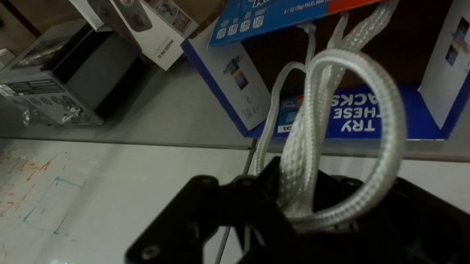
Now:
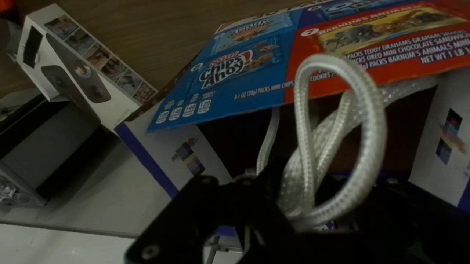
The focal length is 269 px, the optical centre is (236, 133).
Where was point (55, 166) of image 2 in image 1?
[107, 91]
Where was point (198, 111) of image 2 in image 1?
[253, 26]
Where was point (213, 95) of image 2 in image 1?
[264, 12]
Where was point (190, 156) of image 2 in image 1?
[237, 71]
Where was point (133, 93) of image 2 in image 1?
[172, 21]
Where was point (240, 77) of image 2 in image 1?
out of view
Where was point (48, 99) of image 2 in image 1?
[95, 29]
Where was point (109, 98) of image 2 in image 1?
[150, 26]
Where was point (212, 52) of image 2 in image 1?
out of view
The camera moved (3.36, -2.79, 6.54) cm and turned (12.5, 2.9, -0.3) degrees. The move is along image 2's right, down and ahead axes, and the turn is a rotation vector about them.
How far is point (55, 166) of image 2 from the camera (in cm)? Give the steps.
Same point in image 1: (107, 91)
Lens distortion: small
Without the rotation = (107, 91) rotated by (-12.5, -2.9, 0.3) degrees = (91, 149)
Shift in x = 91 - 55 = 36 px
Pixels from centre = 91 - 236 = -145 px
Depth = (focal length * move right - pixels from centre * move ahead) / shift = (269 * 3.36 - (-145) * 6.54) / 36 = (903.84 - (-948.3)) / 36 = 1852.14 / 36 = 51.4 cm
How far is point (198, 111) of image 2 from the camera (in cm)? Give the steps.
Same point in image 1: (253, 26)
Lens distortion: small
Without the rotation = (253, 26) rotated by (-12.5, -2.9, 0.3) degrees = (239, 90)
Shift in x = 239 - 198 = 41 px
Pixels from centre = 239 - 236 = 3 px
Depth = (focal length * move right - pixels from centre * move ahead) / shift = (269 * 3.36 - 3 * 6.54) / 41 = (903.84 - 19.62) / 41 = 884.22 / 41 = 21.6 cm
